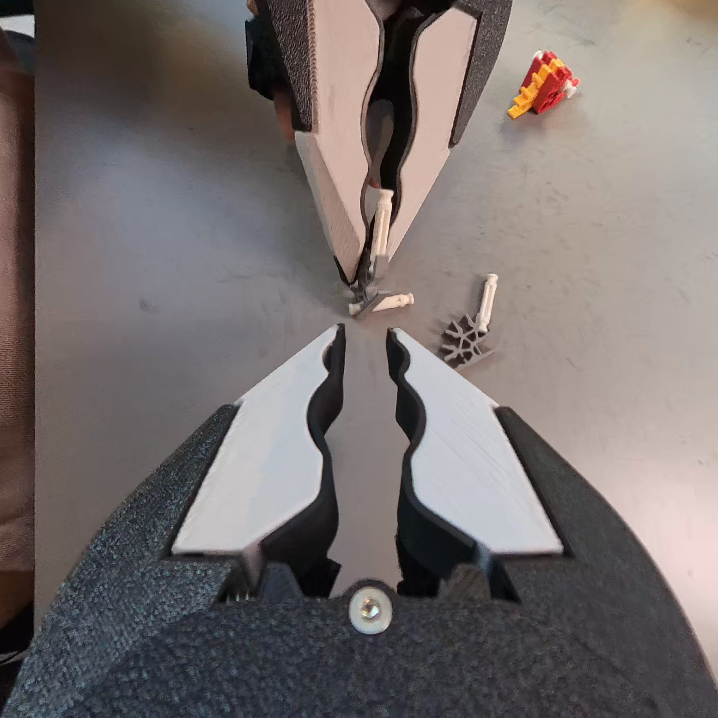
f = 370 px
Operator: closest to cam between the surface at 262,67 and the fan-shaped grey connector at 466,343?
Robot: The surface at 262,67.
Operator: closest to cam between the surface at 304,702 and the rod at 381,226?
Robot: The surface at 304,702.
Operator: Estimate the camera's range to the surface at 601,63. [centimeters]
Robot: Around 25.0 centimeters.
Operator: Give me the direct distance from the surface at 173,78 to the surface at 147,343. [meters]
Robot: Around 0.157 meters.
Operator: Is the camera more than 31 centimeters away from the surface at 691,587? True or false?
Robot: False.
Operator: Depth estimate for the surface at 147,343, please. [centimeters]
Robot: Around 18.0 centimeters.
